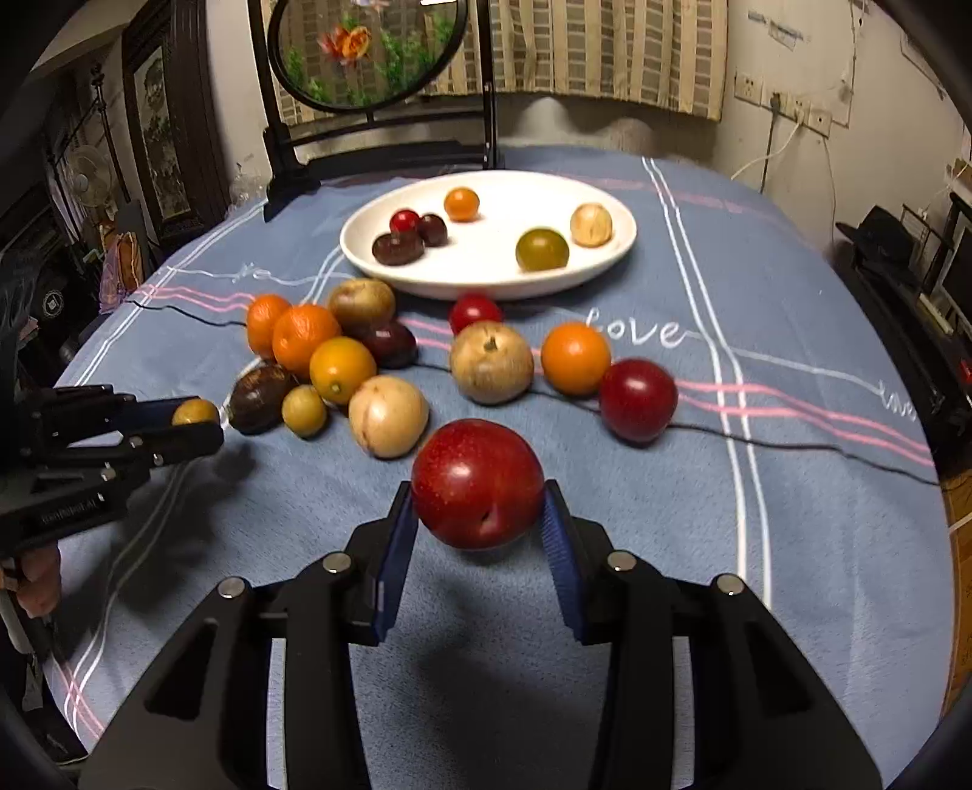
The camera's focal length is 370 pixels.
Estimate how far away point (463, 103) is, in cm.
83.5
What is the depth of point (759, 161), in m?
0.675
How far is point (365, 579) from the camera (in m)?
0.072
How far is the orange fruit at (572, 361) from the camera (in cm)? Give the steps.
Real size: about 3.6 cm
Opposite edges: (558, 390), (590, 327)
Apparent size = sqrt((590 - 558)^2 + (390 - 327)^2) = 71 px
Distance = focal length * real size / apparent size = 370 * 3.6 / 71 = 18.8 cm
